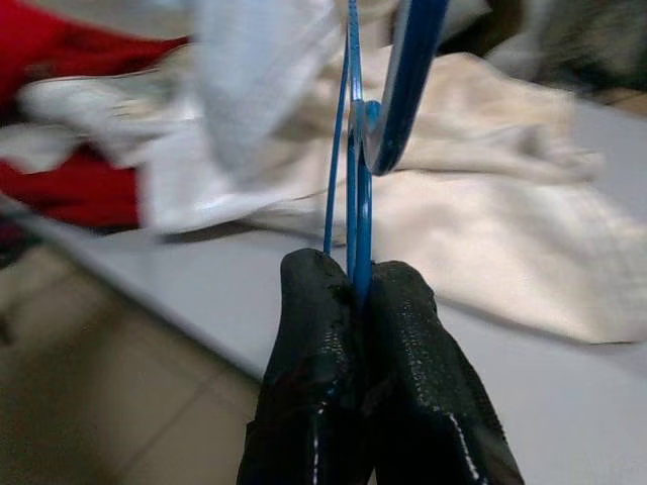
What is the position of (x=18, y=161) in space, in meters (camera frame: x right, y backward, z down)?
(-0.246, -0.325, -0.063)

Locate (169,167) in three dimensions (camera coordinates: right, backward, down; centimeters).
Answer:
(-9.8, -25.5, -4.6)

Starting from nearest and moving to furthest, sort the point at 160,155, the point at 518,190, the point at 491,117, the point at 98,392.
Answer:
the point at 160,155 < the point at 518,190 < the point at 491,117 < the point at 98,392

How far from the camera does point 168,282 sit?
10.05 inches

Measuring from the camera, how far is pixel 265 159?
274 mm

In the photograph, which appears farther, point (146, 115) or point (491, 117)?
point (491, 117)

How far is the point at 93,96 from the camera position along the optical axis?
28.7 cm

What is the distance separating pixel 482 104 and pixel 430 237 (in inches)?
11.10

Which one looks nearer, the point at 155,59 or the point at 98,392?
the point at 155,59

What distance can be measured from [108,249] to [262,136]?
126mm

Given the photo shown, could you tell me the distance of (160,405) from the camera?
2.930 ft

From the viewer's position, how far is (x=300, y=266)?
0.09 m

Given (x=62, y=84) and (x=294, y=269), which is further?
(x=62, y=84)

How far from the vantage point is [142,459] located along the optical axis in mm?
827

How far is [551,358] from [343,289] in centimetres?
22.2

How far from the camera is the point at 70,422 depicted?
0.85 m

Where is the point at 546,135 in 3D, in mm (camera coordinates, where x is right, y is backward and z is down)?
(223, -414, -106)

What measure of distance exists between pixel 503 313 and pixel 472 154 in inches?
5.95

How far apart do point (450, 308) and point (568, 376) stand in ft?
0.25

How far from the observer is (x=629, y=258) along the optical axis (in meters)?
0.26

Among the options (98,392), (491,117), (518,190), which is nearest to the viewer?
(518,190)

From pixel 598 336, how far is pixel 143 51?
1.345ft

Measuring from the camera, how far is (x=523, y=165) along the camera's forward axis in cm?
34.6
